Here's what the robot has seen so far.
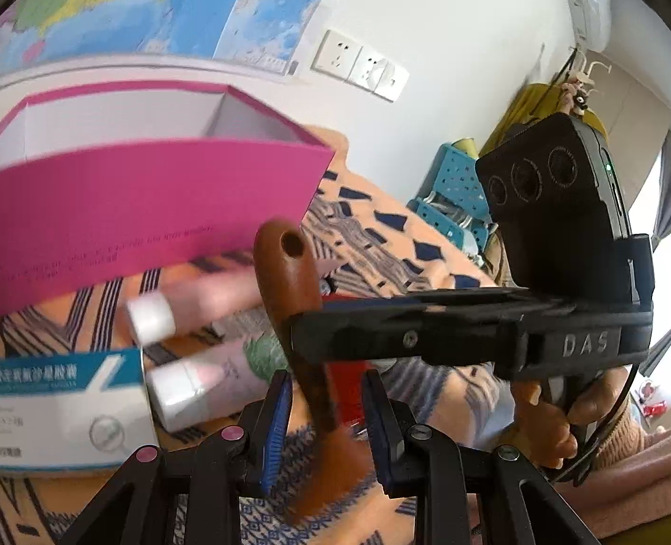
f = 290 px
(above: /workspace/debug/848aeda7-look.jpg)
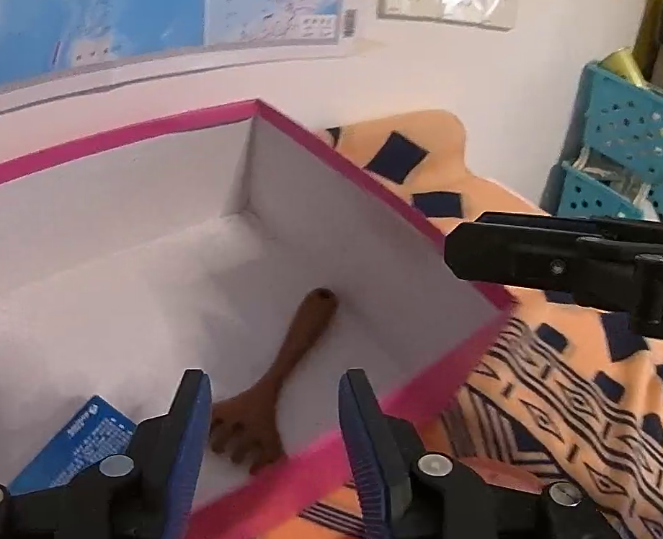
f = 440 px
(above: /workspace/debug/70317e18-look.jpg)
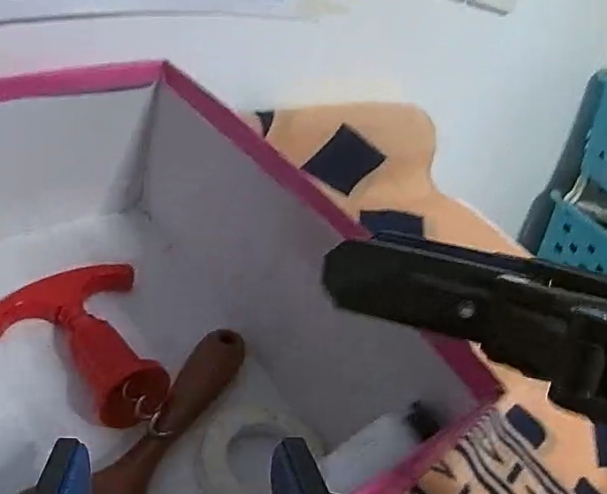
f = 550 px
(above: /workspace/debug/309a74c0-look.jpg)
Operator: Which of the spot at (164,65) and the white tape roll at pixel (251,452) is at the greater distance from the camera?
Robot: spot at (164,65)
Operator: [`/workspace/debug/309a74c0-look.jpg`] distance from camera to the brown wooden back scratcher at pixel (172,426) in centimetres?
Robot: 22.3
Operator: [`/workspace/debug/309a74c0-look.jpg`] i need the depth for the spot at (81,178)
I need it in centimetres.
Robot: 29.4
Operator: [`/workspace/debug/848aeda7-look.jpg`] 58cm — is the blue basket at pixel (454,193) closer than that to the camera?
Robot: No.
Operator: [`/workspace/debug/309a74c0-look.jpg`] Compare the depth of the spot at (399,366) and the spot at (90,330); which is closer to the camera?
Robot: spot at (399,366)
